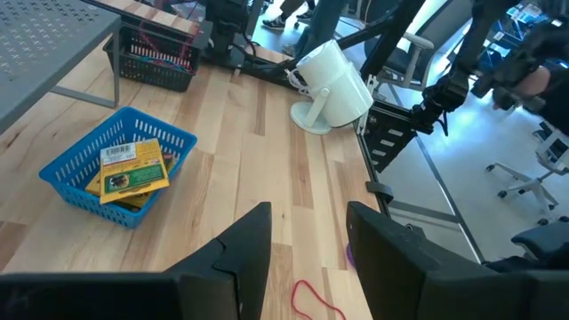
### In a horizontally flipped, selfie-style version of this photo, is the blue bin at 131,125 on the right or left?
Right.

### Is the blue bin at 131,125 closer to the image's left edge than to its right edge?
Yes.

